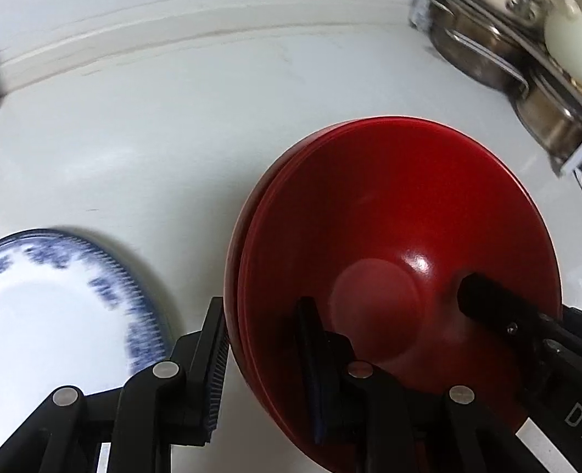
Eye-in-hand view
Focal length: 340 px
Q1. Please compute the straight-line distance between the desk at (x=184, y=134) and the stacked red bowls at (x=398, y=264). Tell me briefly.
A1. About 24.7 cm, straight-line.

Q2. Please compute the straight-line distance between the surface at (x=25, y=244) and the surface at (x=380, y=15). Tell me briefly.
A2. About 61.7 cm, straight-line.

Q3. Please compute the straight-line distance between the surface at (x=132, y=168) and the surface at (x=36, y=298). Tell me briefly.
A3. About 14.5 cm, straight-line.

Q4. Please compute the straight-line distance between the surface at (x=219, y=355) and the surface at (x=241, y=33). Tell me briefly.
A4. About 47.0 cm, straight-line.

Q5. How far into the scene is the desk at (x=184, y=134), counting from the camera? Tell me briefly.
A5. The desk at (x=184, y=134) sits about 31.0 cm away.

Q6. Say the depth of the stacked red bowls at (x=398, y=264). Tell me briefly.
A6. 15.6 cm from the camera.

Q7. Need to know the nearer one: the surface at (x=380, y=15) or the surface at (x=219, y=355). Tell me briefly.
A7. I'd say the surface at (x=219, y=355).

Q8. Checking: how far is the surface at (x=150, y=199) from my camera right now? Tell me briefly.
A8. 26.9 cm, roughly.

